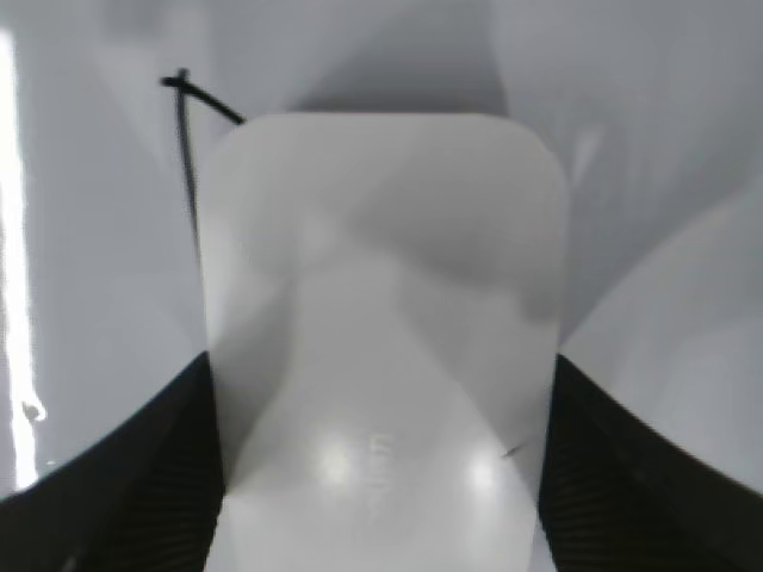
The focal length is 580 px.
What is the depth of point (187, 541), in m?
0.090
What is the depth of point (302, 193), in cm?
8.9
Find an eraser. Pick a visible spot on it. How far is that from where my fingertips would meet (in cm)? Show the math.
Where the fingertips would meet: at (378, 386), depth ≈ 12.1 cm
Eraser: at (383, 298), depth ≈ 9.4 cm
Ahead = object depth - fingertip depth = 9.4 - 12.1 = -2.7 cm
Right of the fingertips ≈ 0.1 cm
Down from the fingertips ≈ -2.0 cm
Distance = √(ahead² + right² + down²) = √((-2.7)² + 0.1² + (-2.0)²) = 3.4 cm
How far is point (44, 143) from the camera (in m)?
0.111
